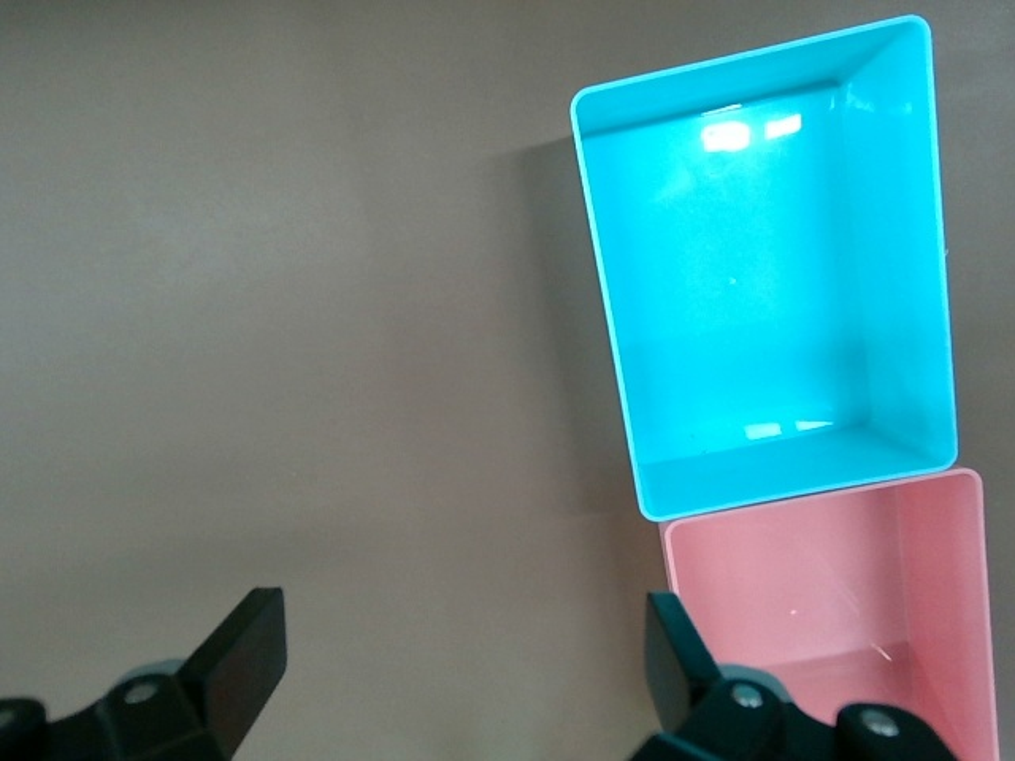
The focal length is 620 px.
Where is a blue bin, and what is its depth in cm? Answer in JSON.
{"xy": [763, 183], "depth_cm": 51.7}
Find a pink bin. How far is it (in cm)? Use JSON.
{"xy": [847, 593], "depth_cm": 58.2}
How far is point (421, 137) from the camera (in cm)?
51.7
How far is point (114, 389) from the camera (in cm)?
56.7
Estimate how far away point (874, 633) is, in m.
0.59
